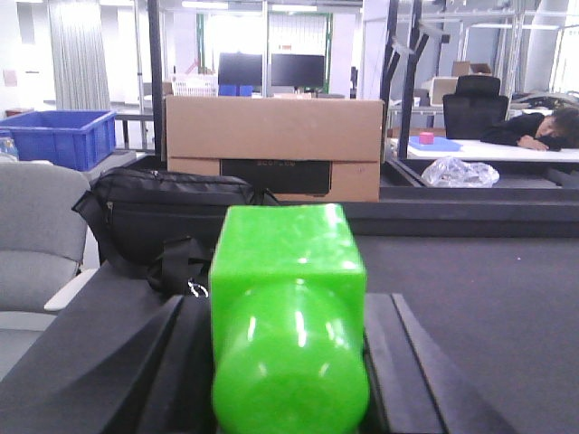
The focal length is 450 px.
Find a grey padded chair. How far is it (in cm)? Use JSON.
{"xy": [33, 217], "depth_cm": 125.6}
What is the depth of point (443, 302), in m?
0.701
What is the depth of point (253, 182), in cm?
99.8
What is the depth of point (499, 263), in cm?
85.4
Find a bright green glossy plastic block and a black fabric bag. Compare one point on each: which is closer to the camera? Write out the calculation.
Bright green glossy plastic block: pixel (288, 259), depth ≈ 8.9 cm
Black fabric bag: pixel (172, 212), depth ≈ 74.8 cm
Comparison: 8.9 < 74.8
Answer: bright green glossy plastic block
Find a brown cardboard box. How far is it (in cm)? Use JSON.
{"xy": [271, 131], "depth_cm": 97.0}
